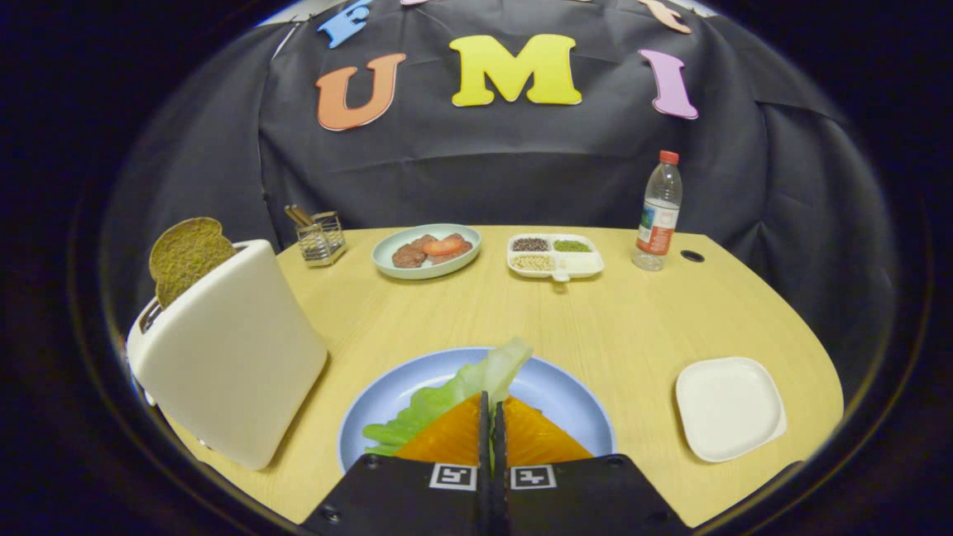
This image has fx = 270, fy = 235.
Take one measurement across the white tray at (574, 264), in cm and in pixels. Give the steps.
Real span ≈ 16.4 cm
Edges: (507, 257), (601, 257)
Span in pixels = 601 − 507 = 94 px
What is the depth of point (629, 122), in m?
0.559
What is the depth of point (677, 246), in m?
0.519
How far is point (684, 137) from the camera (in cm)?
55.1
